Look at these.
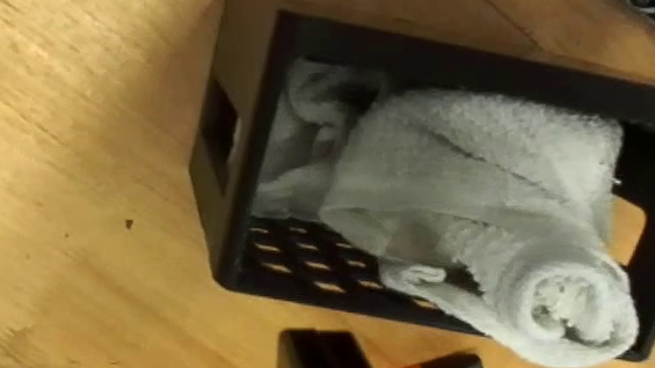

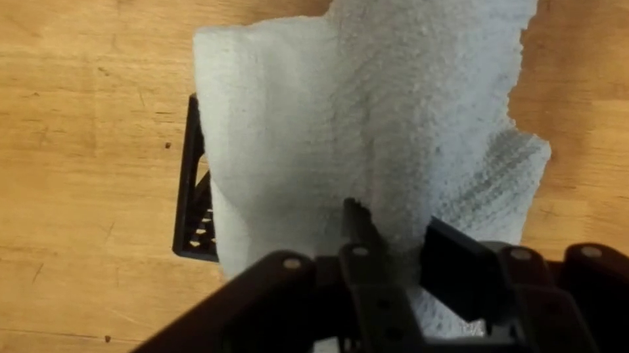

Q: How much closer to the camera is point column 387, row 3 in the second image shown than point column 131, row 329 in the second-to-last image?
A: 9.0 inches
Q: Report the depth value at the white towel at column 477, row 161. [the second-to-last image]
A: 9.9 inches
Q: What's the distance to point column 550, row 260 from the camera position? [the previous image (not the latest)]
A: 9.0 inches
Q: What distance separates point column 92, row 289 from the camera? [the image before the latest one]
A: 14.5 inches
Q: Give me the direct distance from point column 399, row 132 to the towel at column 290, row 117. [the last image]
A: 1.6 inches
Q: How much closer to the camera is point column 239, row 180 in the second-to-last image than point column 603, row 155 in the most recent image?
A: 5.1 inches
